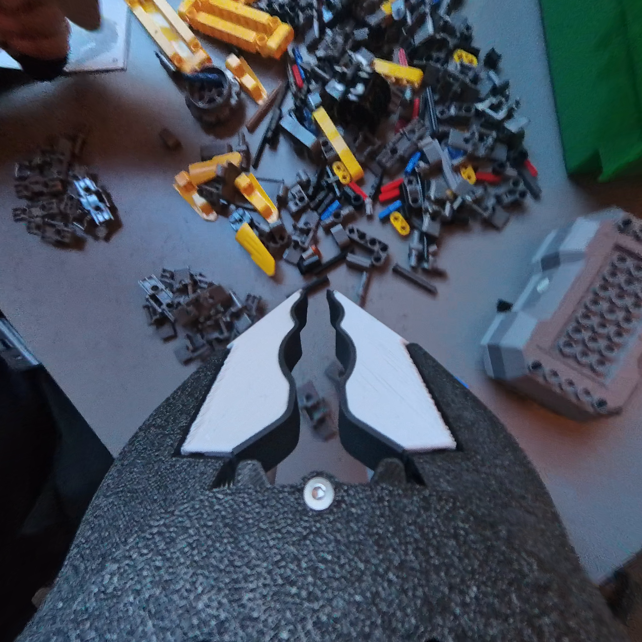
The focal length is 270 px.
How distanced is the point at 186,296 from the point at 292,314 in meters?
0.10

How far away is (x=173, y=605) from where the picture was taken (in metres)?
0.04

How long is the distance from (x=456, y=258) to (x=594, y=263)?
0.06 m

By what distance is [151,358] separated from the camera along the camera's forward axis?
19.5 cm

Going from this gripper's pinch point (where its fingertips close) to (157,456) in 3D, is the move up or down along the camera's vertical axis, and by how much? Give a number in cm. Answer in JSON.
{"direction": "down", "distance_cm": 4.5}

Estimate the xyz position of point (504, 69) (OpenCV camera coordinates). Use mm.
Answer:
(122, -167, 179)

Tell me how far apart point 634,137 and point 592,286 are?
2.75 inches

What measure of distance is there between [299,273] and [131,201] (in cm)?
14.1

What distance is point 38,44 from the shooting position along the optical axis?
176mm

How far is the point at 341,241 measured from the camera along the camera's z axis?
17.7cm

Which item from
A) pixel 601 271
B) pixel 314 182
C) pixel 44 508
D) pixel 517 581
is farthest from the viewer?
pixel 44 508

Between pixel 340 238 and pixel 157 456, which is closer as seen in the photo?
pixel 157 456

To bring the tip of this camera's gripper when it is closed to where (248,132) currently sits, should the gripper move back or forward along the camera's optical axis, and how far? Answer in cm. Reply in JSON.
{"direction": "forward", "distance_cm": 4.4}

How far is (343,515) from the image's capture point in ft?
0.16

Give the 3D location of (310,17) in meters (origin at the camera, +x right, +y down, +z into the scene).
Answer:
(-0.007, -0.209, 0.185)

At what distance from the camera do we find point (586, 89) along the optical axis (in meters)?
0.15

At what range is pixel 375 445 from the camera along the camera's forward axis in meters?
0.07

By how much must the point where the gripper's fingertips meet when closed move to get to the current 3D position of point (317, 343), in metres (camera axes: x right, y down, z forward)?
(-0.002, 0.029, 0.030)

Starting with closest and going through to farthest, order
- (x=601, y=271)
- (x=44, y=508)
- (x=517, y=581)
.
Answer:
(x=517, y=581) → (x=601, y=271) → (x=44, y=508)

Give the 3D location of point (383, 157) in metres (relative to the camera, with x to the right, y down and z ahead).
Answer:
(0.041, -0.108, 0.178)

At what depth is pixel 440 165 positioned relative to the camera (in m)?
0.18

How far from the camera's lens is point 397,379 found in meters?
0.08

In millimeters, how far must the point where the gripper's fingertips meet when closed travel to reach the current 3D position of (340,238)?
49

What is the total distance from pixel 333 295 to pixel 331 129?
0.12 m

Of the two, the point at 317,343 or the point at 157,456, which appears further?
the point at 317,343

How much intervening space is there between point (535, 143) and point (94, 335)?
333 millimetres

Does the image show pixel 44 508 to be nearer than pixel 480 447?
No
